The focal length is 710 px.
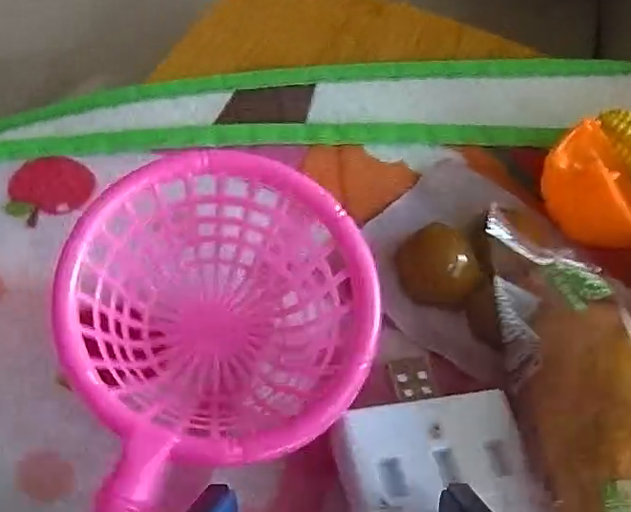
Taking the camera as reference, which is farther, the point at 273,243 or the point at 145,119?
the point at 145,119

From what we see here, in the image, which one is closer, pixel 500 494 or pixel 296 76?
pixel 500 494

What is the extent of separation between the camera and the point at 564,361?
0.560 ft

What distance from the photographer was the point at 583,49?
48.5 centimetres

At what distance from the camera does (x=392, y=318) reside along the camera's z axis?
0.695 feet

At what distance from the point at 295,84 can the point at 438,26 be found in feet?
0.337

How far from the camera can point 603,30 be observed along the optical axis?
19.26 inches

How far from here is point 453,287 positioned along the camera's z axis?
0.214 metres

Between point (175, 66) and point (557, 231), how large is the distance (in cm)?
16.5

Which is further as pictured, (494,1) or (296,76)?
(494,1)

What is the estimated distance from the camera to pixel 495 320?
0.208 m

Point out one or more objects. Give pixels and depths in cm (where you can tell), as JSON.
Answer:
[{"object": "pink strainer", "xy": [220, 317], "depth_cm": 19.4}, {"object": "white power strip", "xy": [425, 510]}]

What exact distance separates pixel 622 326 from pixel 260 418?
93mm

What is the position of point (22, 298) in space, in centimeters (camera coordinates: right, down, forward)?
(-8.4, 1.1, 19.2)

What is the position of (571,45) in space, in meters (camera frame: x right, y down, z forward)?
(0.184, -0.158, 0.483)

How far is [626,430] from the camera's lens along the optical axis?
0.154 meters

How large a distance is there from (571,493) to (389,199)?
121 millimetres

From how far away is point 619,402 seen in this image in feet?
0.517
